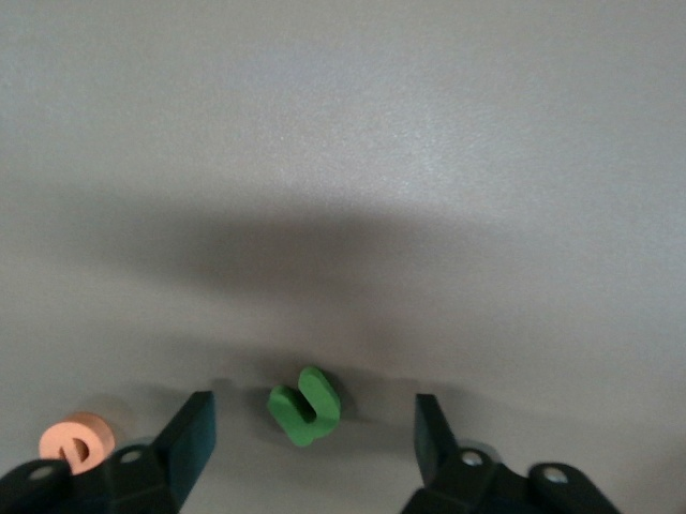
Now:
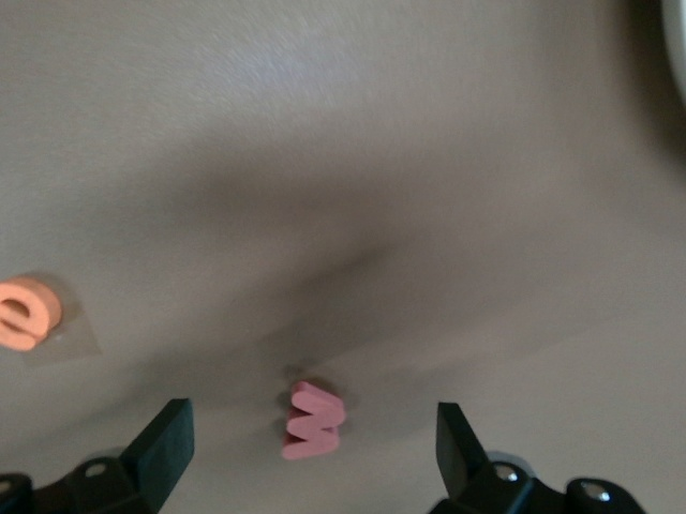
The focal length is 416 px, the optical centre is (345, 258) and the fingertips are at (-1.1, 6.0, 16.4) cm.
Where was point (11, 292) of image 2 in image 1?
[73, 431]
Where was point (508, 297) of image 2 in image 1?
out of view
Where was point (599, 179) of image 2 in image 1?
out of view
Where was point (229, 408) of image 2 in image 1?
out of view
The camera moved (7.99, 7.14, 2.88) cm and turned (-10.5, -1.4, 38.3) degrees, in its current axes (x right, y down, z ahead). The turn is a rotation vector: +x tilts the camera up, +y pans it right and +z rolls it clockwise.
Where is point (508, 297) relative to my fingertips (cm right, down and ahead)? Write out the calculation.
Same point in image 1: out of view, so can't triangulate
Depth by eye ≈ 17.7 cm
Right of the camera = (x − centre x) × depth / focal length = (508 − 345) × 17.7 / 416 = 6.9 cm
Down from the camera = (y − centre y) × depth / focal length = (297 − 258) × 17.7 / 416 = 1.7 cm
Offset = (right, down, depth) − fingertips = (6.9, 1.7, 17.7) − (-1.1, 6.0, 16.4) = (8.0, -4.3, 1.3) cm
Would closing now pinch that exact spot? no
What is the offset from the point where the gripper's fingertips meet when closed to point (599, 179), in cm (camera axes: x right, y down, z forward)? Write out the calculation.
Same point in image 1: out of view, so can't triangulate
Depth by eye ≈ 16.5 cm
Right of the camera = (x − centre x) × depth / focal length = (599 − 345) × 16.5 / 416 = 10.1 cm
Down from the camera = (y − centre y) × depth / focal length = (179 − 258) × 16.5 / 416 = -3.1 cm
Offset = (right, down, depth) − fingertips = (10.1, -3.1, 16.5) − (-1.1, 6.0, 16.4) = (11.2, -9.1, 0.1) cm
Would closing now pinch that exact spot? no
